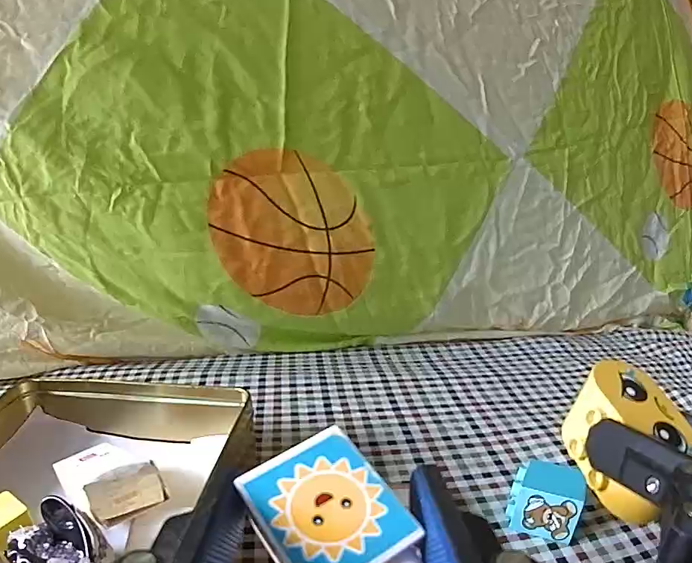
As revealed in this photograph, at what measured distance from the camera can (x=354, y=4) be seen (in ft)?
1.262

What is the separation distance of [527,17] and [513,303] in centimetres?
33.6

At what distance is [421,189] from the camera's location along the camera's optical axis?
1.435ft

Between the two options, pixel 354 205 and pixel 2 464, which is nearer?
pixel 2 464

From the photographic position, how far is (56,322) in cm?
39.9

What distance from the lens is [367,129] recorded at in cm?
41.3

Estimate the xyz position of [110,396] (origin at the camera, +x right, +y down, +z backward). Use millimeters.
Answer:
(-171, 78, -291)

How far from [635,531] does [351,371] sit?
28.9 cm

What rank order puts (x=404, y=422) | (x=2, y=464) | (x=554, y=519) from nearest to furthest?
(x=554, y=519) < (x=2, y=464) < (x=404, y=422)

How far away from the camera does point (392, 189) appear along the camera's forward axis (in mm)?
431

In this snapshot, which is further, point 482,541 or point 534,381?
point 534,381

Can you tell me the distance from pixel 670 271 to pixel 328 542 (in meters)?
0.655

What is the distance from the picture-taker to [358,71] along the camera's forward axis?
40.0 centimetres

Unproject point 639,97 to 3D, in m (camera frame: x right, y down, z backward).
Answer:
(0.385, -0.262, -0.479)

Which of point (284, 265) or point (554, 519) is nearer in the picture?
point (554, 519)

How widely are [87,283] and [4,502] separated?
256 millimetres

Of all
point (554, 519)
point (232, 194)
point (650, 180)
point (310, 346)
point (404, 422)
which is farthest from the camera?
point (650, 180)

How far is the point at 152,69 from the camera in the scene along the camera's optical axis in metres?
0.351

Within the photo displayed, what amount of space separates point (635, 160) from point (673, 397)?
0.305 m

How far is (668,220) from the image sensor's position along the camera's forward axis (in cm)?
52.1

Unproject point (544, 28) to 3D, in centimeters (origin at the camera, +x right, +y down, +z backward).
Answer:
(22.8, -30.2, -43.4)

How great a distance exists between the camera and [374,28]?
0.395 meters

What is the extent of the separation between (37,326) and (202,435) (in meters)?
0.251
